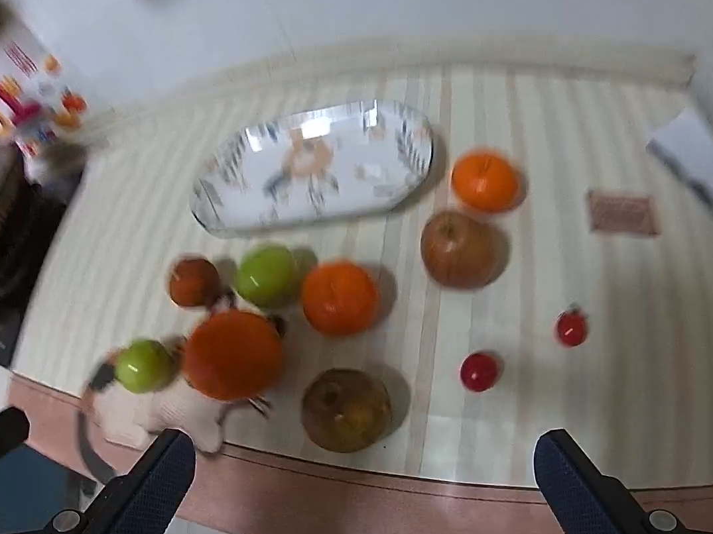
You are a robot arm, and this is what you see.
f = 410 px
the orange at [339, 294] width - 6.0 cm
the floral oval plate depth estimate - 41.9 cm
the orange at [339, 294] distance to camera - 31.3 cm
